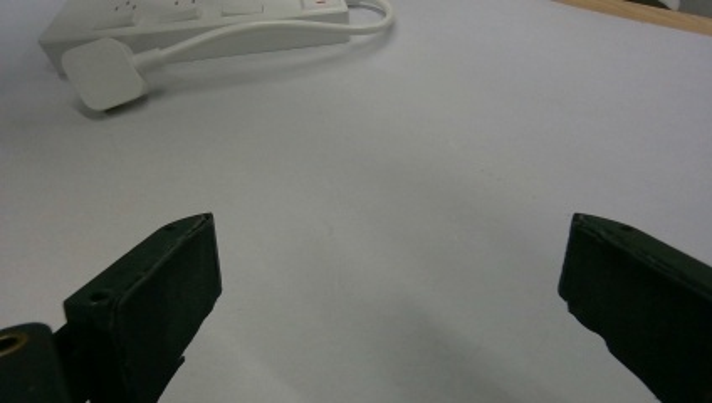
Query: Is point (59, 103) nearer than 470 millimeters to the camera or not? True or false?
Result: True
Query: Guess how far point (311, 192) is from the lens. No need to be exact.
Result: Roughly 184 millimeters
Query: How much distance separates the camera from point (235, 242)? No need to be exact.
Result: Roughly 166 millimeters
Query: Which is farther from the spot the photo was taken from, point (291, 29) or point (588, 143)?
Result: Point (291, 29)
Query: please estimate depth for point (209, 19)
No need to be exact.
Result: Roughly 258 millimeters
Query: Report the point-to-point distance between point (291, 29) and point (588, 143). No need to be exact.
Result: Roughly 209 millimeters
